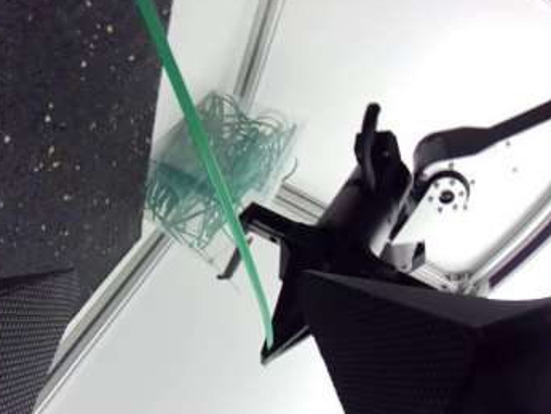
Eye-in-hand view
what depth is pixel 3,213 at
Approximately 21.5 centimeters.
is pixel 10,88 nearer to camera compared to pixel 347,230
Yep.
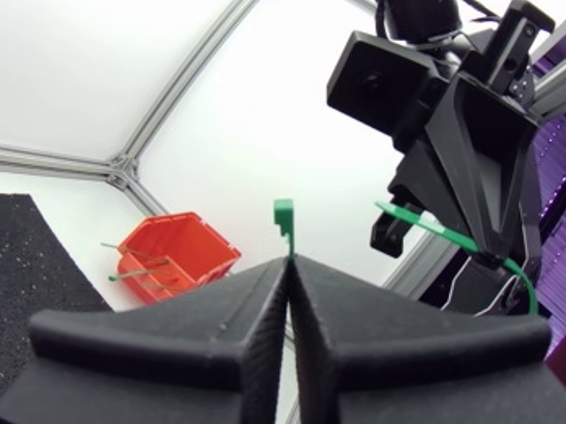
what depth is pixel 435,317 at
Approximately 5.2 centimeters.
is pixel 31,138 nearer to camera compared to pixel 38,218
Nope.
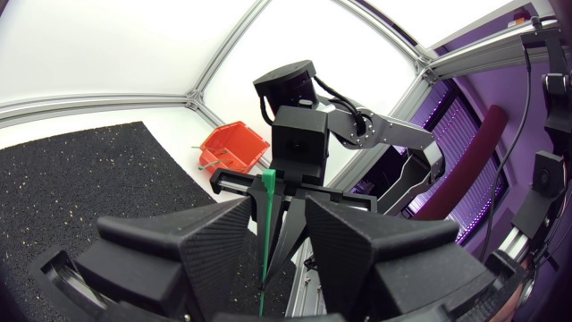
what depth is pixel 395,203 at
Approximately 32.3 centimeters.
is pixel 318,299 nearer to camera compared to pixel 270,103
Nope.
